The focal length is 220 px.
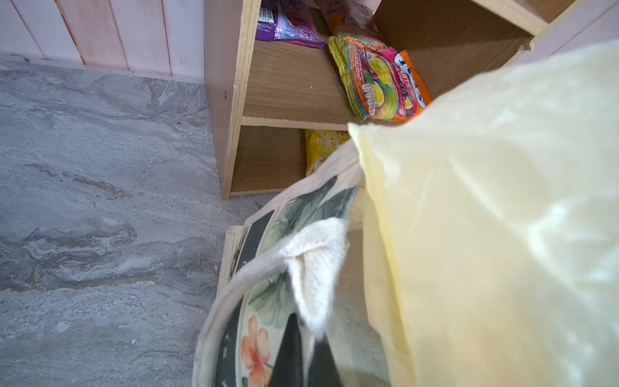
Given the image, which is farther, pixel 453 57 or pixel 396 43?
pixel 396 43

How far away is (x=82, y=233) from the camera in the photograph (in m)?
0.27

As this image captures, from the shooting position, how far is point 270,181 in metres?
0.38

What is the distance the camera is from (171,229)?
1.021 feet

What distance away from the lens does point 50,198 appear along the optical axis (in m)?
0.28

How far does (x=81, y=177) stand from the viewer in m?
0.30

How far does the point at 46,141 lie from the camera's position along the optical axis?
30.3cm

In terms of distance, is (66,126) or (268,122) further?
(66,126)

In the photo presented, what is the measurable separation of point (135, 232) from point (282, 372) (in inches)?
12.61

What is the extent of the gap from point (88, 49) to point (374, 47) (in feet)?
1.60

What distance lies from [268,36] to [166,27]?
234mm

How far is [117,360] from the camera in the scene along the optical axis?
23.7 cm

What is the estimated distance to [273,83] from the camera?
0.856 ft

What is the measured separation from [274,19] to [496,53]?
0.934 feet

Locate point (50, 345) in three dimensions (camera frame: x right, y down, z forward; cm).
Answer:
(-26.3, 14.2, 22.4)

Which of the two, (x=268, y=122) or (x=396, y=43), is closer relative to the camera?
(x=268, y=122)

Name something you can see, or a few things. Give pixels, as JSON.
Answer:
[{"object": "tote handle", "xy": [318, 257]}]

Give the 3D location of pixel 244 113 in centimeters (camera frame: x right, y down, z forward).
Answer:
(-6.0, -8.3, 22.4)
